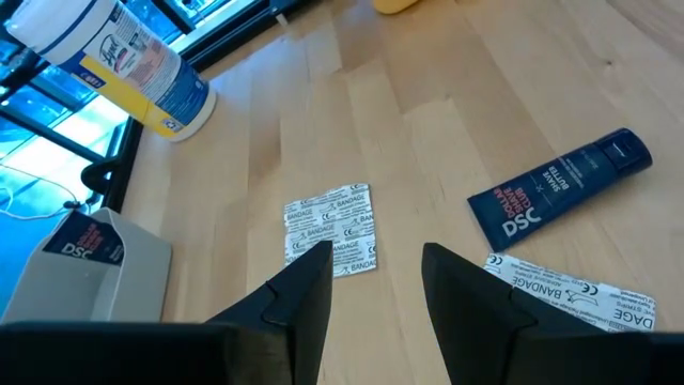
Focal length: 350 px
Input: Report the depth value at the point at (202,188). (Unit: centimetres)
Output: Estimated at 43.4 centimetres.
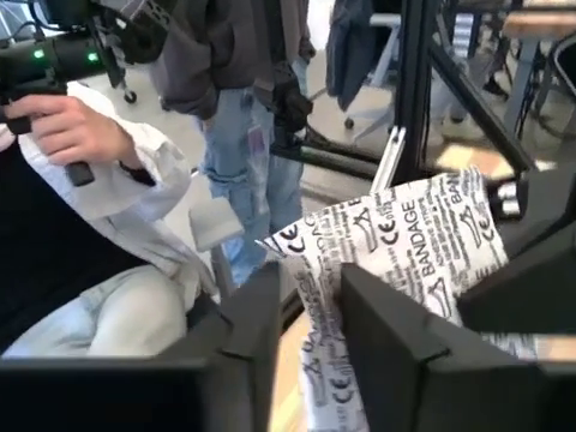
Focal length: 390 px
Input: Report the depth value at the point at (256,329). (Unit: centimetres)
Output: Estimated at 6.7 centimetres.
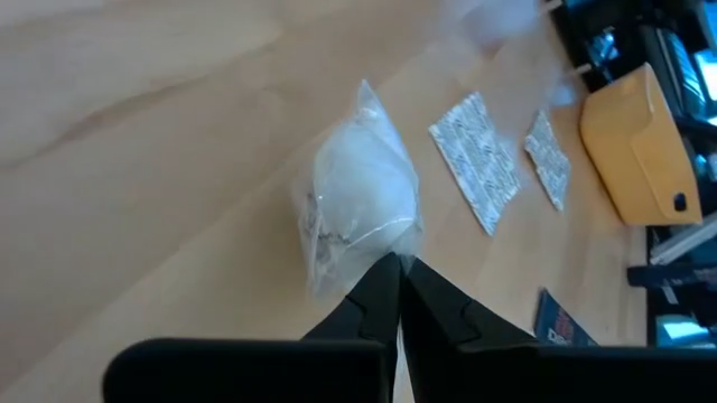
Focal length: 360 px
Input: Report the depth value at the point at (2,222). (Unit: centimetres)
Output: Estimated at 9.8 centimetres.
